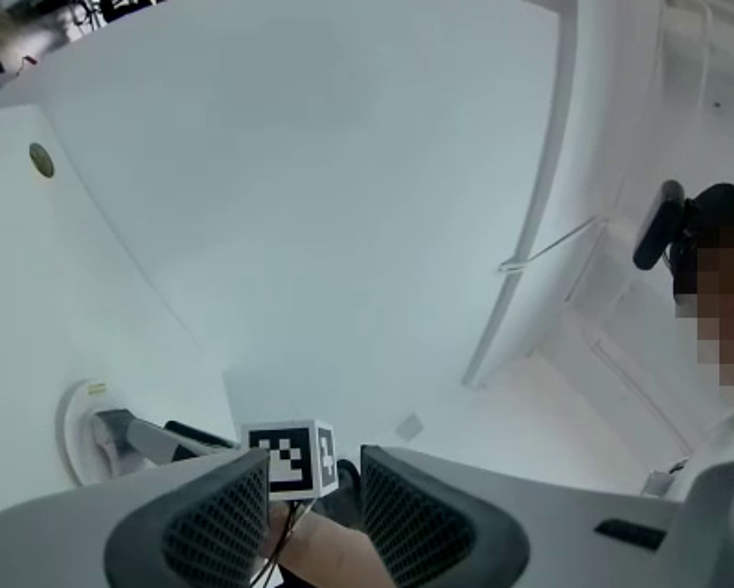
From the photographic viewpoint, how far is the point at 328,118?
0.53 meters

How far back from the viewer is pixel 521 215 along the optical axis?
1.14m

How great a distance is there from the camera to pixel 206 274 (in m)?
0.58

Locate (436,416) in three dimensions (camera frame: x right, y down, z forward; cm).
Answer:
(58.8, 98.6, 215.0)

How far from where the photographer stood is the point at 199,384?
556mm

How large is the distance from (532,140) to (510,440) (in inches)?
83.20

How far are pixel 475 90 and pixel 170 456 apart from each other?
0.97 meters

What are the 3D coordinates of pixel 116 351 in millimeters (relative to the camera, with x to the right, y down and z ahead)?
(-352, 81, 295)

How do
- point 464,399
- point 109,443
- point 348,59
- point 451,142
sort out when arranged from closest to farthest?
point 109,443
point 348,59
point 451,142
point 464,399

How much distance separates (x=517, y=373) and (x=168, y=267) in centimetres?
271.7

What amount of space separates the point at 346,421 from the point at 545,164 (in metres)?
1.60

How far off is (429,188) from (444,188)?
60 mm

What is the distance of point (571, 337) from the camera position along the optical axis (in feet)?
7.20

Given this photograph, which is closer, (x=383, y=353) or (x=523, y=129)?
(x=523, y=129)

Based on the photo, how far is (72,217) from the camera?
0.28m

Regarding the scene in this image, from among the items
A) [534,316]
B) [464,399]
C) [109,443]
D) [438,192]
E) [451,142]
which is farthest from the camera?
[464,399]

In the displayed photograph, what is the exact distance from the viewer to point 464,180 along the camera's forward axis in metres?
0.84

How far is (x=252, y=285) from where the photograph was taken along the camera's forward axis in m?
0.67

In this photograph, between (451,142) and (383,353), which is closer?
(451,142)

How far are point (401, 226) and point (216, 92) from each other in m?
0.58

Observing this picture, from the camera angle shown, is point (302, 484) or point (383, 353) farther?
point (383, 353)

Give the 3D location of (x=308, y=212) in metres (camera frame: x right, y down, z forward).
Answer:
(-0.136, -0.195, 0.634)

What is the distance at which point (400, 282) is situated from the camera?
0.97m
